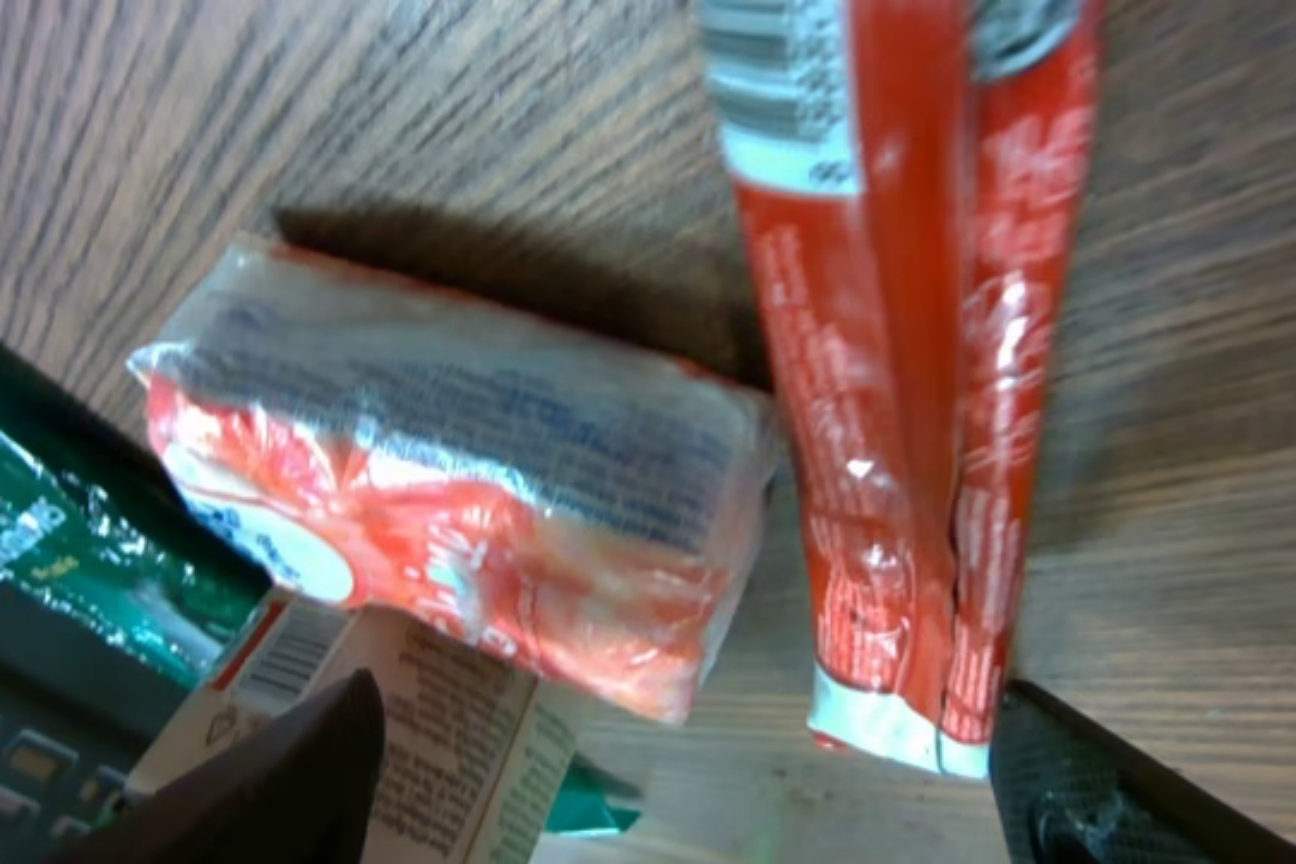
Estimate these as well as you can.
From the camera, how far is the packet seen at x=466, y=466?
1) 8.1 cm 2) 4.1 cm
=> 1)
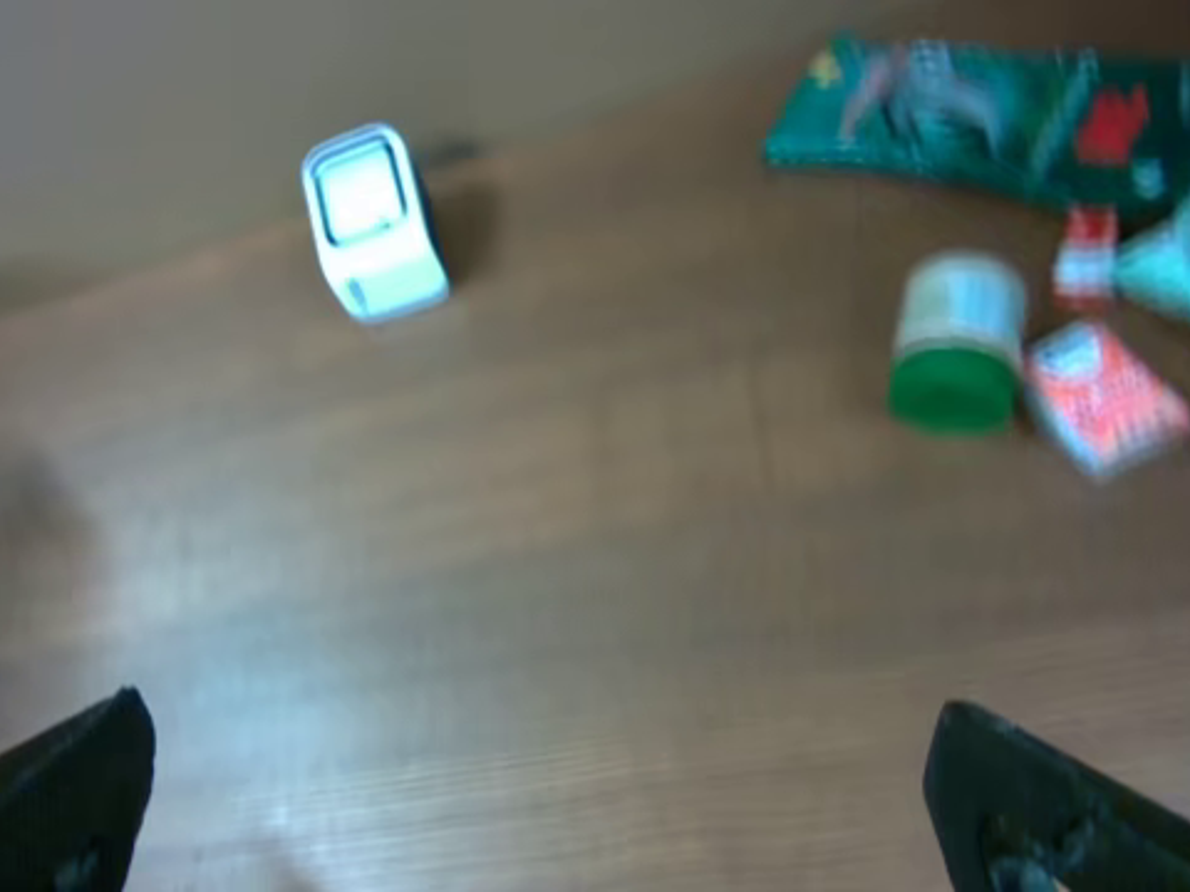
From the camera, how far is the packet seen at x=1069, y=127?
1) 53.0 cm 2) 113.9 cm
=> 1)
